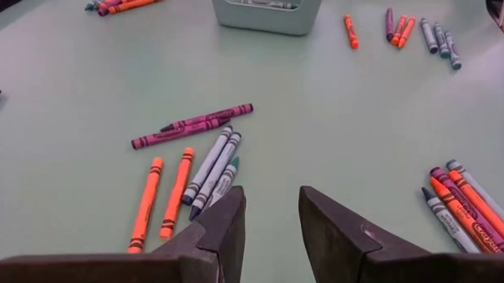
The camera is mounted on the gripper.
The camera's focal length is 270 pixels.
pointing line of jaws within 4 centimetres of the purple crayon located at <158, 138>
(Y/N)
N
pointing line of jaws within 3 centimetres of the orange crayon located at <180, 182>
(Y/N)
N
If the gripper moves 20 centimetres in the direction it points, is it still short of the orange crayon located at <180, 182>, or not? (Y/N)
N
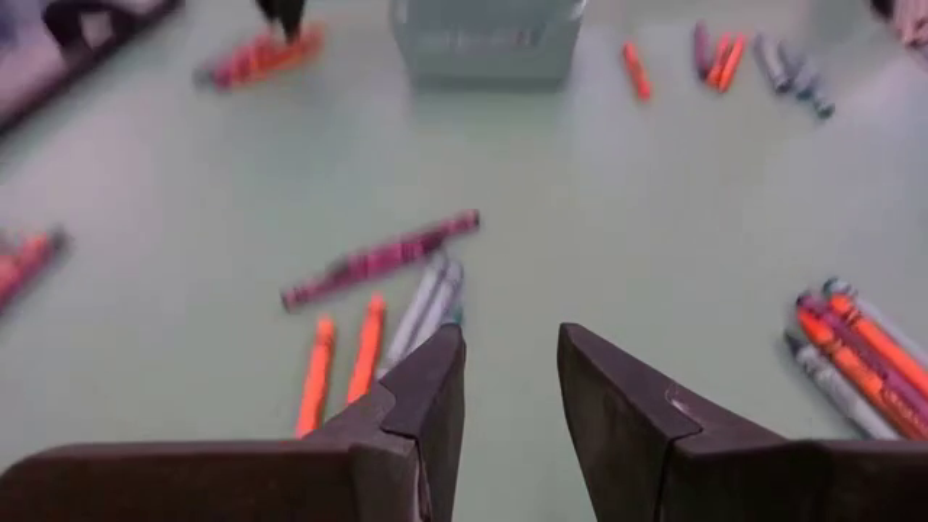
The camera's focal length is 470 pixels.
pointing line of jaws within 4 centimetres of the orange crayon located at <371, 331>
(Y/N)
N
If the gripper moves 24 centimetres in the direction it points, is it still short of the orange crayon located at <371, 331>, or not? (Y/N)
N
